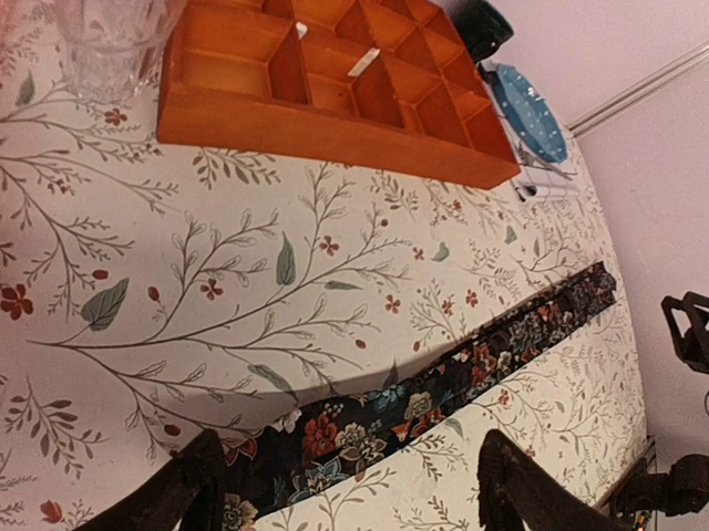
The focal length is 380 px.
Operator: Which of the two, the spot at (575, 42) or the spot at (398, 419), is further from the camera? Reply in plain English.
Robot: My answer is the spot at (575, 42).
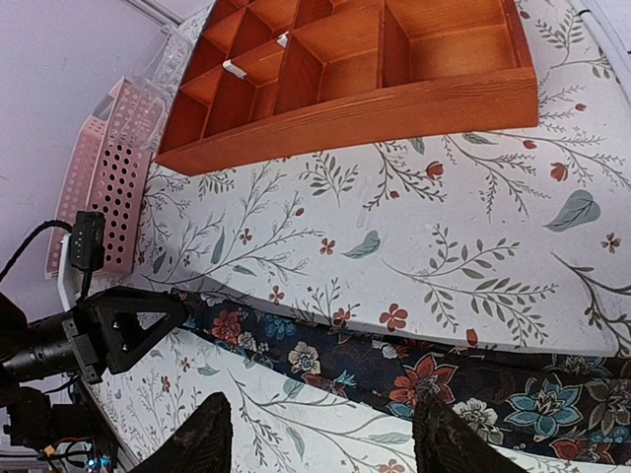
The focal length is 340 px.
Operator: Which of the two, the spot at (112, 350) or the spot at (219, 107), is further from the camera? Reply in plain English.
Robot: My answer is the spot at (219, 107).
